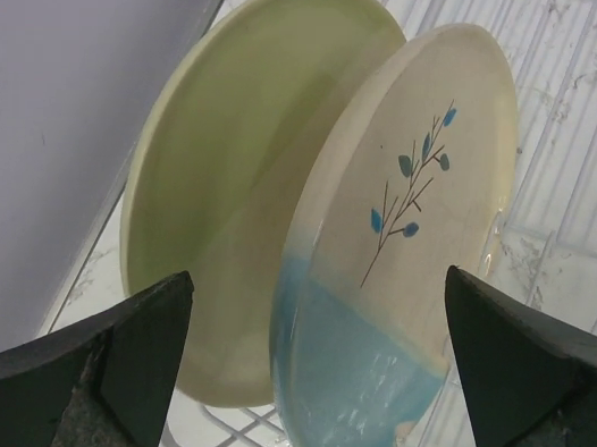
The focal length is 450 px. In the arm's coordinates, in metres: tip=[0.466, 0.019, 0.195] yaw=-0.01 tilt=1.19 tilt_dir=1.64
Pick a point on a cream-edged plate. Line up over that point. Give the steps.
Cream-edged plate: at (408, 188)
Going straight down, the gripper lands at: (317, 282)
Error right in the picture ≈ 0.032 m
Error up in the picture ≈ 0.041 m
Picture right, in the arm's axes = (cos(yaw), sin(yaw)) = (cos(-0.01), sin(-0.01)) = (1.000, -0.010)
Picture up, in the arm's axes = (-sin(yaw), cos(yaw)) = (0.010, 1.000)
Move = error right × picture right + error up × picture up = 0.032 × (1.000, -0.010) + 0.041 × (0.010, 1.000) = (0.032, 0.041) m
Goal = tip + move = (0.466, 0.019) + (0.032, 0.041) = (0.498, 0.060) m
Distance to move = √(0.032² + 0.041²) = 0.052 m
Lined up to begin with (within 0.02 m)? 0.052 ≥ 0.02, so no
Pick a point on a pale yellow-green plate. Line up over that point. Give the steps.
Pale yellow-green plate: at (243, 117)
Going straight down, the gripper lands at: (317, 282)
Error right in the picture ≈ -0.030 m
Error up in the picture ≈ 0.067 m
Picture right, in the arm's axes = (cos(yaw), sin(yaw)) = (cos(-0.01), sin(-0.01)) = (1.000, -0.010)
Picture up, in the arm's axes = (-sin(yaw), cos(yaw)) = (0.010, 1.000)
Move = error right × picture right + error up × picture up = -0.030 × (1.000, -0.010) + 0.067 × (0.010, 1.000) = (-0.029, 0.067) m
Goal = tip + move = (0.466, 0.019) + (-0.029, 0.067) = (0.437, 0.086) m
Distance to move = √((-0.029)² + 0.067²) = 0.073 m
Lined up to begin with (within 0.02 m)? 0.073 ≥ 0.02, so no
